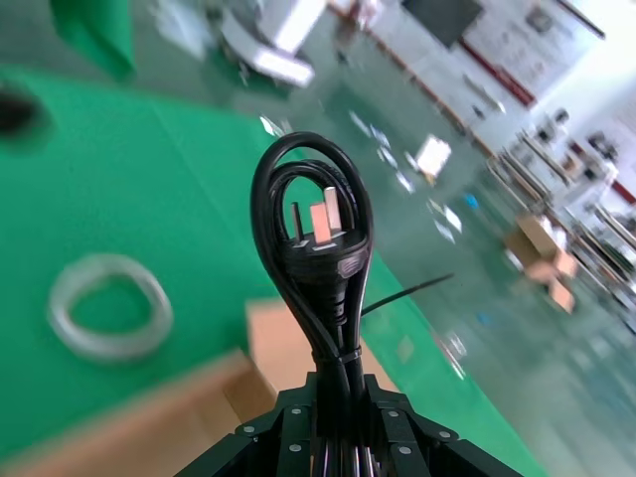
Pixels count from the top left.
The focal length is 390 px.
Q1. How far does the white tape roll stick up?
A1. 1.6 cm

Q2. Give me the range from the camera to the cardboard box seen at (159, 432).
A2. 30.1 cm

